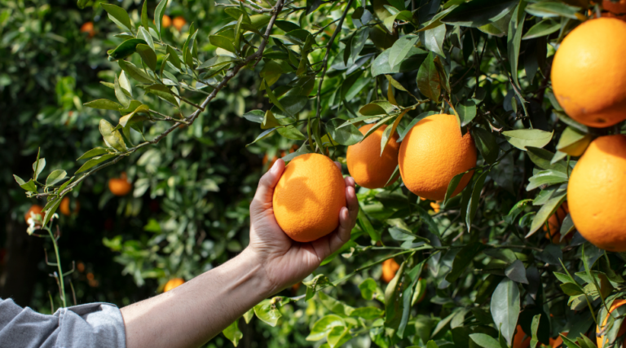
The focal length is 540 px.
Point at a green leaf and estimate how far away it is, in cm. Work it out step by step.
Position in the image: (474, 200)
Edges: (467, 229), (484, 171)
Apparent span = √((484 - 467)² + (229 - 171)²) = 60 px
Physical span ≈ 5.5 cm
Distance = focal length × physical span / apparent span = 540 × 5.5 / 60 = 49.5 cm
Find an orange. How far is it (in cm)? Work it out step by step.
Position in the image: (309, 197)
Edges: (299, 241), (319, 154)
Apparent span = √((319 - 299)² + (241 - 154)²) = 89 px
Physical span ≈ 9.2 cm
Distance = focal length × physical span / apparent span = 540 × 9.2 / 89 = 55.8 cm
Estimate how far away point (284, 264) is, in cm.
64.1
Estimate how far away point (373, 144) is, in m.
0.566
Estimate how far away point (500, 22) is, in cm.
45.1
